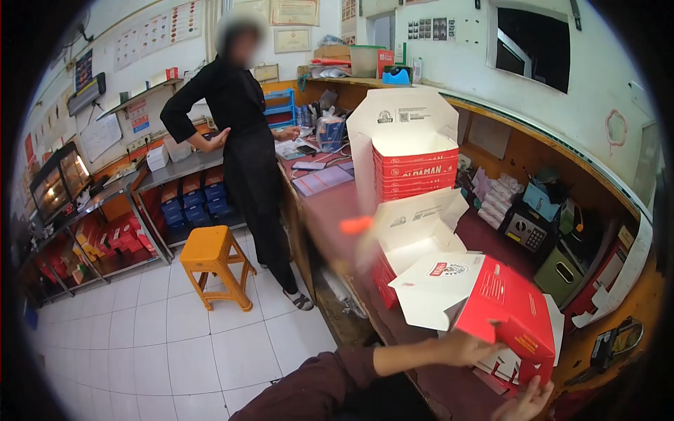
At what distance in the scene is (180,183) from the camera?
4.987 ft

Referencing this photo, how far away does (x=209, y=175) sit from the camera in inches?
64.49

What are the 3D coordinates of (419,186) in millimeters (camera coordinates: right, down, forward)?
(173, -78, 455)

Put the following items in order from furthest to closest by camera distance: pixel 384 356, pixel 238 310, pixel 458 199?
pixel 238 310 > pixel 458 199 > pixel 384 356

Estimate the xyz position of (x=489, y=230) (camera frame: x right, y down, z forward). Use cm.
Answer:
(57.2, 3.4, 69.2)

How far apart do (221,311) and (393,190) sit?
140.3 centimetres

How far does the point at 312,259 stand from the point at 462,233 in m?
0.90

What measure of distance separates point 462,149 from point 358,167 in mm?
723

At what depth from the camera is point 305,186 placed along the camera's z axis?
88.3 cm

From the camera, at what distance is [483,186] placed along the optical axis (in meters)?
0.79

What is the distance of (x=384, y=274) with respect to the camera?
1.458 ft

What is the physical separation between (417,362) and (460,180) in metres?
0.83

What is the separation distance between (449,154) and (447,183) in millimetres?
72

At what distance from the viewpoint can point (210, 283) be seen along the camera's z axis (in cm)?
137.8

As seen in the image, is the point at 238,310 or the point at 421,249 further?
the point at 238,310

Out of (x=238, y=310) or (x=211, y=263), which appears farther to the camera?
(x=238, y=310)

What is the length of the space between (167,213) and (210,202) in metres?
0.46

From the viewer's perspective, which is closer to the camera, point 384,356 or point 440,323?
point 440,323

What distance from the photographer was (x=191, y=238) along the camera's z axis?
41.56 inches

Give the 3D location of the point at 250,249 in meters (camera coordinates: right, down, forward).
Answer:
(-0.784, 0.242, 1.741)

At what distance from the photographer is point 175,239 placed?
1615 millimetres

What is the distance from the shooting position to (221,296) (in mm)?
1104

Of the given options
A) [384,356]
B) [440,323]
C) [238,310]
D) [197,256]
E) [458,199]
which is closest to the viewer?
[440,323]
